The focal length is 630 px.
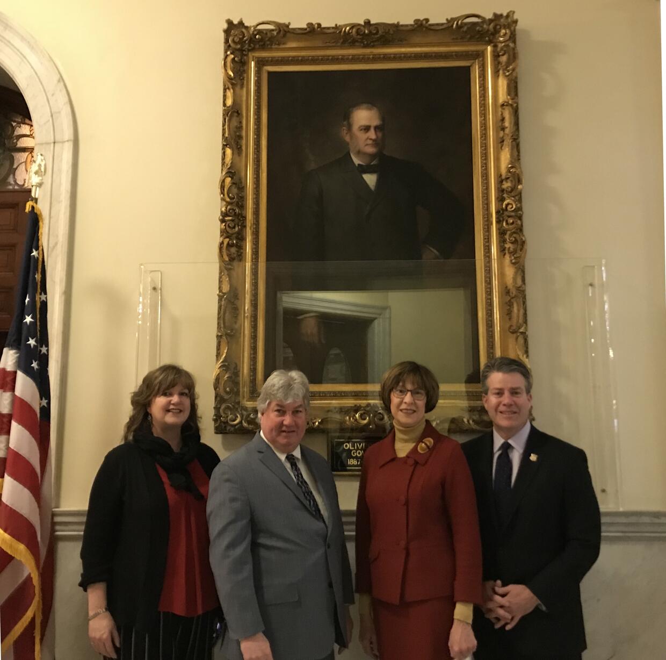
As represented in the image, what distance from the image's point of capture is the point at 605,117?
360cm

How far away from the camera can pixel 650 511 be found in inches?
126

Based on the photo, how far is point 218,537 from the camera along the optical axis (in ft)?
7.39

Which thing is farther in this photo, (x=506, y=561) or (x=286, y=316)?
(x=286, y=316)

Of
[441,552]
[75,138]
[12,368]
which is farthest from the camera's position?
[75,138]

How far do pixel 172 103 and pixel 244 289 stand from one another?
1242mm

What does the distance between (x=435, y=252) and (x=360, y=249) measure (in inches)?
16.2

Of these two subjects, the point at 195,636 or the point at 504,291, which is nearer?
the point at 195,636

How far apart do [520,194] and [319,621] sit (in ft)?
7.90

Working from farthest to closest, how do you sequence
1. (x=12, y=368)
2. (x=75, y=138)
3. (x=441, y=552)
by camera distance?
1. (x=75, y=138)
2. (x=12, y=368)
3. (x=441, y=552)

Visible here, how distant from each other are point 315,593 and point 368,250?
186cm

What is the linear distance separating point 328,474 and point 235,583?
1.94ft

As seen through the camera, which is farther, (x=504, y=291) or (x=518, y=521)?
(x=504, y=291)

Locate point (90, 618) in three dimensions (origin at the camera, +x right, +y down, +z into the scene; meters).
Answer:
(-0.96, 1.14, 2.49)

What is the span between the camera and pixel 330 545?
7.75 ft

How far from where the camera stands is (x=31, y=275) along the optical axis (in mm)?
3170

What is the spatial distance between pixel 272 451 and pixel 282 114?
2112mm

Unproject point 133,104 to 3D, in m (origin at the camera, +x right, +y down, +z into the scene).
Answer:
(-1.18, -1.34, 3.74)

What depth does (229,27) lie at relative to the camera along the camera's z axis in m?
3.67

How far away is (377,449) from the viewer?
2.61m

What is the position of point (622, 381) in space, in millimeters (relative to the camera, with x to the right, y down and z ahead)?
(1551, 278, 3383)

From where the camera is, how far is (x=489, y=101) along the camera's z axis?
3584 mm

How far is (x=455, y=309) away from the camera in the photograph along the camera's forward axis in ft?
11.1
